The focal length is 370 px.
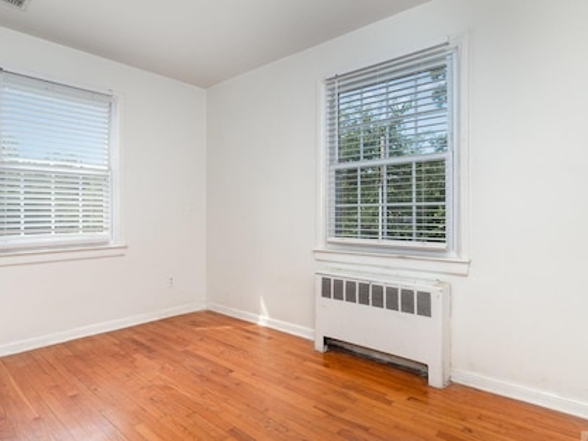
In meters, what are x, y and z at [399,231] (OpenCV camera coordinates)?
(0.82, 0.08, 2.97)

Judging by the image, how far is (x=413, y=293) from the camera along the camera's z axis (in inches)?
106

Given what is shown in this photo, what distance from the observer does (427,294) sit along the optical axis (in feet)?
8.63

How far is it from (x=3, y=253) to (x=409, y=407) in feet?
10.8

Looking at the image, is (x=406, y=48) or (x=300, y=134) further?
(x=300, y=134)

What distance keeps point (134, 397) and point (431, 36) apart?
3.27 meters

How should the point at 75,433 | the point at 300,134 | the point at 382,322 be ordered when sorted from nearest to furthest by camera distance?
the point at 75,433 → the point at 382,322 → the point at 300,134

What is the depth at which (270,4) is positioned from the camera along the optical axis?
106 inches

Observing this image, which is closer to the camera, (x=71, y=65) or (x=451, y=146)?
(x=451, y=146)

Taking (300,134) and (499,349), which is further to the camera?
(300,134)

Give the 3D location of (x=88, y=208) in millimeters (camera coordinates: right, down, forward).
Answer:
(-2030, -120, 3495)

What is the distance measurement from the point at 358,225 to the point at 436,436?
1.64m

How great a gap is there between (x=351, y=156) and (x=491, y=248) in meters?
1.32

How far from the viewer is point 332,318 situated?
3.10m

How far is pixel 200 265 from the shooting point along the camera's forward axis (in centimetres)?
448

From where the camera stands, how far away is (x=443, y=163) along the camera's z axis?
9.03 ft

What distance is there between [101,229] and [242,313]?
173 cm

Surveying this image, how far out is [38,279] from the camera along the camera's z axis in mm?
3149

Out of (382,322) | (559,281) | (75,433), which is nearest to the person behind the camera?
(75,433)

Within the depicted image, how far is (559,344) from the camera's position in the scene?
233 centimetres

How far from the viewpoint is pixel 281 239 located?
12.3ft

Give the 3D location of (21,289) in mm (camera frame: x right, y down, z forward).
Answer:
(-2354, 589, 3050)

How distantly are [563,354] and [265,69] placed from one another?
3.43 meters
